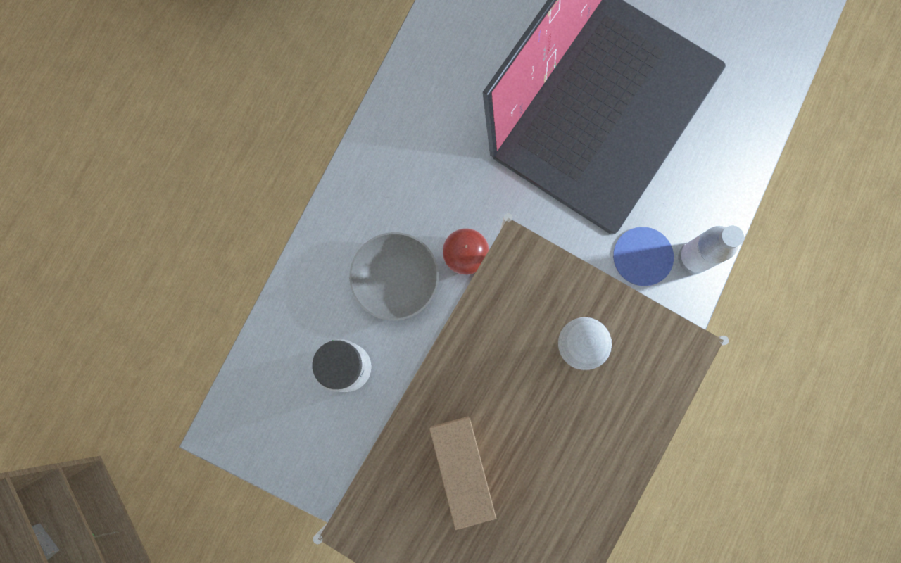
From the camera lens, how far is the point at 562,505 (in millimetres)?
773

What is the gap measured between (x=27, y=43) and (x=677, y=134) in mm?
1880

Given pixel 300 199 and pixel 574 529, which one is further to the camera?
pixel 300 199

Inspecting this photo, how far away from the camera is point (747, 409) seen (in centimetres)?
188.7

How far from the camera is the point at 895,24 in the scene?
6.742ft

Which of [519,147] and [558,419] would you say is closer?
[558,419]

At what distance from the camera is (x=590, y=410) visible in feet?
2.59

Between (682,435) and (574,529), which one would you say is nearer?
(574,529)

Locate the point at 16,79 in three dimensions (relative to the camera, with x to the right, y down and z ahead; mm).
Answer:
(-1238, -575, 2038)

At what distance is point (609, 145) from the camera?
113.3 centimetres

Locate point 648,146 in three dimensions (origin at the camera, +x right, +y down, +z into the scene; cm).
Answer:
(31.4, -21.4, 113.2)

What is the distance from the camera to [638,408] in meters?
0.79

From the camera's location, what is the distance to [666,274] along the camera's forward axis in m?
1.11

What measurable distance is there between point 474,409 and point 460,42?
0.66 metres

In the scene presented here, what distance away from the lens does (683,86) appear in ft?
3.77

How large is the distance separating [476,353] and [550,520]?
19.6 cm

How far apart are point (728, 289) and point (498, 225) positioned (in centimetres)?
106.2
